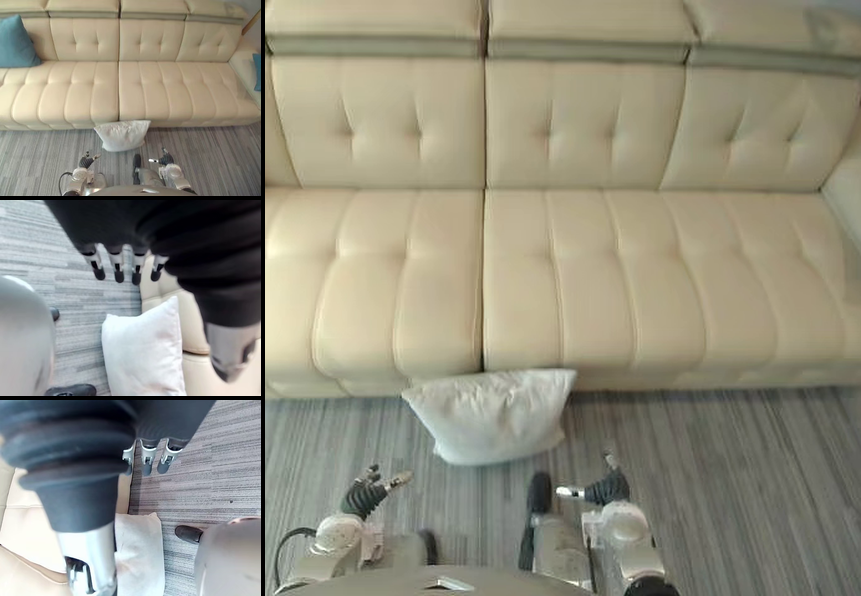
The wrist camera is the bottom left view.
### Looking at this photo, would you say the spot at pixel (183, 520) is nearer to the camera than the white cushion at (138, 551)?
no

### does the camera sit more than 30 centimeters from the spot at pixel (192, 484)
yes

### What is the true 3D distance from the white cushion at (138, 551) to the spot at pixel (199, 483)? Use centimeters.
It's about 43.0 centimeters.

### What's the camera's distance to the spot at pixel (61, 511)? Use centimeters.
Maybe 6.4 centimeters.

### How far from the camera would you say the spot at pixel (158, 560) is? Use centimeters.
Roughly 46.3 centimeters from the viewpoint.

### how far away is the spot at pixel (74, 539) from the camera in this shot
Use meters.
Depth: 0.068 meters.

